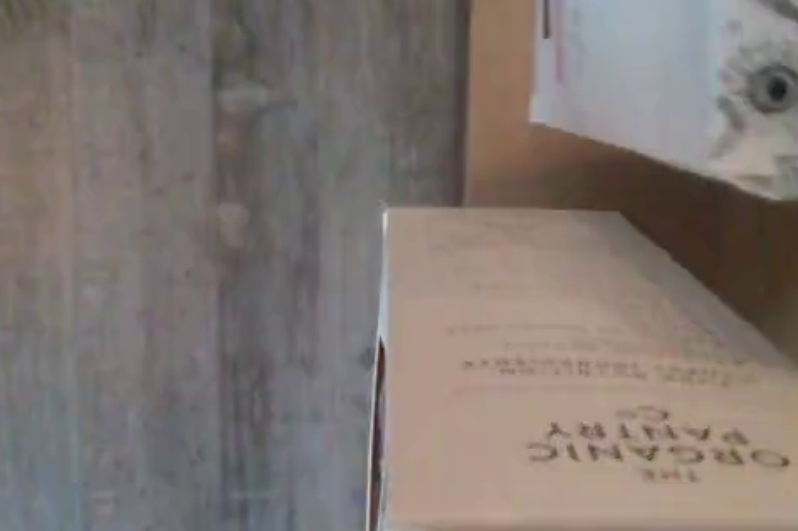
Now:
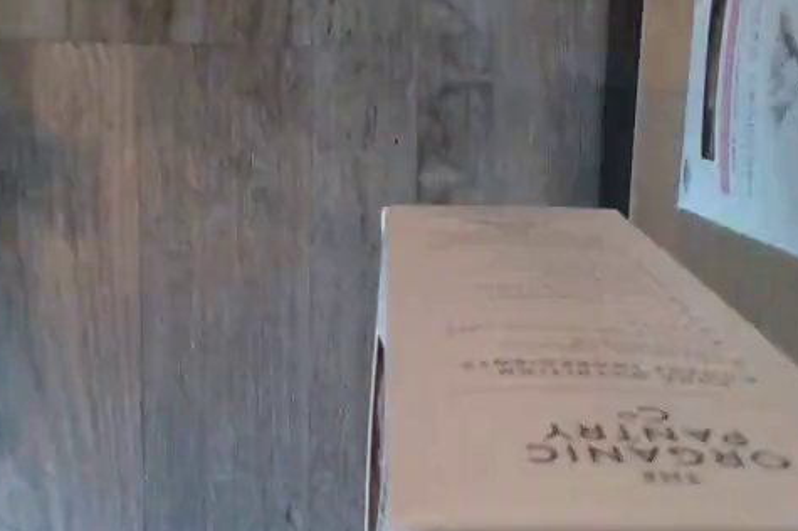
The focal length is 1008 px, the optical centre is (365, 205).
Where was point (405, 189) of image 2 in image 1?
[199, 112]
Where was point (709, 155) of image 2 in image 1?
[548, 35]
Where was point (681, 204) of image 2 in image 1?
[533, 117]
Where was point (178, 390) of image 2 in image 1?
out of view
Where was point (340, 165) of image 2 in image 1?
[108, 80]
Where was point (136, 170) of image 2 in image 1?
out of view
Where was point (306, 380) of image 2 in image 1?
[74, 369]
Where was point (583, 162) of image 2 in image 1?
[434, 75]
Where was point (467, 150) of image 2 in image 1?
[279, 60]
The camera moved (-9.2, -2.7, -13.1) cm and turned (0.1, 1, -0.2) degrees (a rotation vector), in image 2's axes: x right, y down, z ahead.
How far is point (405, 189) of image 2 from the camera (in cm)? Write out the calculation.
Match in image 1: (199, 112)
Lens distortion: small
With the camera's turn undone = (199, 112) rotated by (-0.1, -1, 0.2) degrees = (181, 113)
Parallax in x = 181 - 405 = -224 px
Pixels from centre = 181 - 365 = -184 px
Depth = (focal length * move right - pixels from centre * move ahead) / parallax = (1008 * (-9.2) - (-184) * (-13.1)) / (-224) = (-9273.6 - 2410.4) / (-224) = -11684 / (-224) = 52.2 cm
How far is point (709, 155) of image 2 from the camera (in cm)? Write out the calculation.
Match in image 1: (548, 35)
Lens distortion: small
With the camera's turn undone = (548, 35) rotated by (-0.1, -1, 0.2) degrees = (530, 38)
Parallax in x = 530 - 709 = -179 px
Pixels from centre = 530 - 365 = 165 px
Depth = (focal length * move right - pixels from centre * move ahead) / parallax = (1008 * (-9.2) - 165 * (-13.1)) / (-179) = (-9273.6 - (-2161.5)) / (-179) = -7112.1 / (-179) = 39.7 cm
